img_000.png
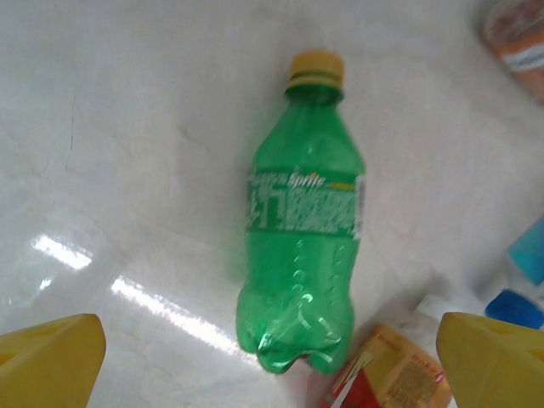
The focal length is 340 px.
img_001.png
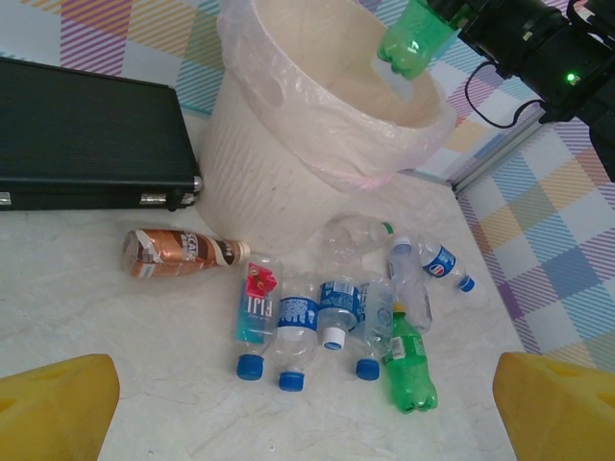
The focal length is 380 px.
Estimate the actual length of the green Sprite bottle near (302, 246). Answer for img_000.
15.9 centimeters
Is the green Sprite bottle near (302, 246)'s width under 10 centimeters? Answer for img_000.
yes
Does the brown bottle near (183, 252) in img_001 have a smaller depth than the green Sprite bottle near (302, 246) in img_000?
no
